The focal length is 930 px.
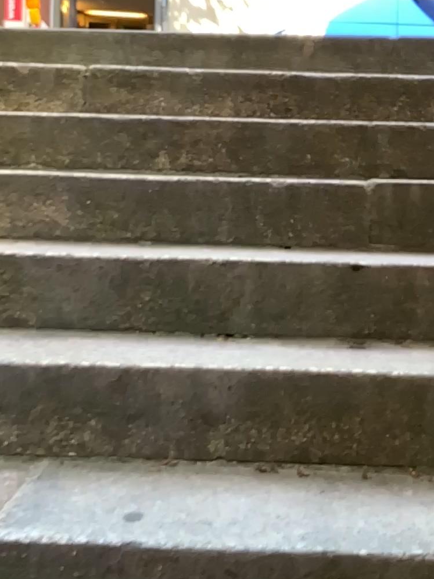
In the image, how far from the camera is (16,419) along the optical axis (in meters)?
1.70

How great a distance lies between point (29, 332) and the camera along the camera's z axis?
193 cm

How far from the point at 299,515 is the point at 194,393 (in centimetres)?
32

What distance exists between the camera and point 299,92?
2.83 meters

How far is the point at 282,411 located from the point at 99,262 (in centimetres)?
57

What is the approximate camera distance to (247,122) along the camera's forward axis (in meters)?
2.62

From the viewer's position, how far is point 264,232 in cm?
226

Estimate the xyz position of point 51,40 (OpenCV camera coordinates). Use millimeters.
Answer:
(-523, -785, 2929)

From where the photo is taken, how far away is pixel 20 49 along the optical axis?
2890mm

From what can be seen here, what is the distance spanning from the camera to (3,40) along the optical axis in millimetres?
2907

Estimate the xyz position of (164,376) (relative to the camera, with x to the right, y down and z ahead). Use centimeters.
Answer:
(-9, 15, 168)

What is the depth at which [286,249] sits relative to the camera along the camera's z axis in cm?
224

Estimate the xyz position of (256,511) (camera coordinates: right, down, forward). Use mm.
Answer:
(61, 338, 1462)

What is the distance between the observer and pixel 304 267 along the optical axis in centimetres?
199
